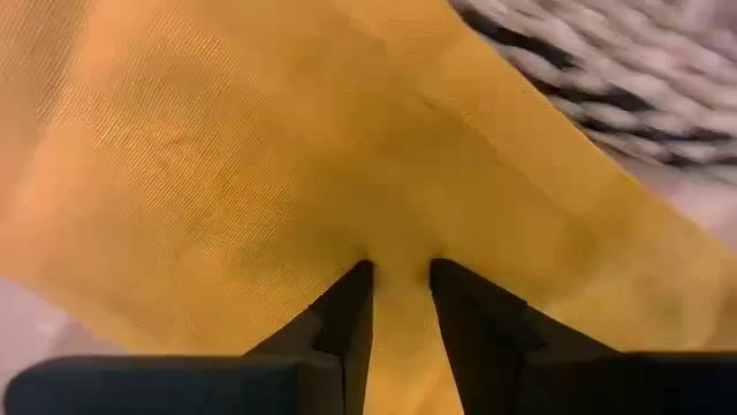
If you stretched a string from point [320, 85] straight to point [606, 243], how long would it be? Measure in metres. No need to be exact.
0.10 m.
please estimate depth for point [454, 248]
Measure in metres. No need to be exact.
0.11 m.
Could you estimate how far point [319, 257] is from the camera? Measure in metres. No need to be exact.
0.11 m.
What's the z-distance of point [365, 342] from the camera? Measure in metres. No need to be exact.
0.08 m.
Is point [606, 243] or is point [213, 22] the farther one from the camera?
Point [606, 243].
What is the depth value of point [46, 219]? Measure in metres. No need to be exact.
0.10 m.
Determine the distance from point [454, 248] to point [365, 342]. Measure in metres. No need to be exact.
0.04 m.
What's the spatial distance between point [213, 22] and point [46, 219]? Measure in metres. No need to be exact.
0.07 m.
